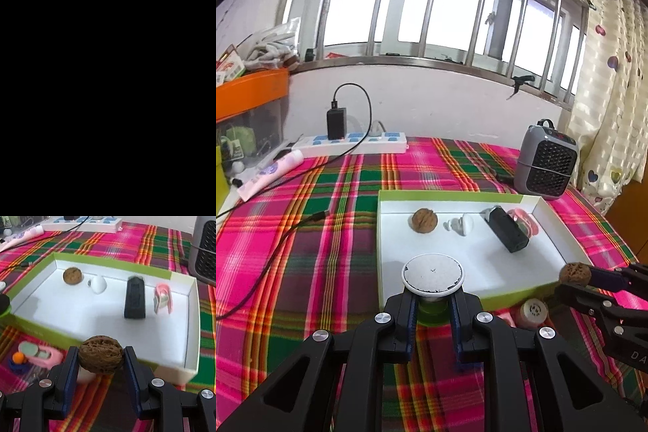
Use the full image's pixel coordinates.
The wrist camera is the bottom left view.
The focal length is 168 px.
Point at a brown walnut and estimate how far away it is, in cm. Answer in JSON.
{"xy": [101, 357], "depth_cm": 10.1}
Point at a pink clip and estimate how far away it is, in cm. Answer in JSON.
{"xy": [163, 296], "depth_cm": 21.0}
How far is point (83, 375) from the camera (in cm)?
14.5
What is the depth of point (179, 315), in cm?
20.4
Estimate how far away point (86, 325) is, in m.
0.205
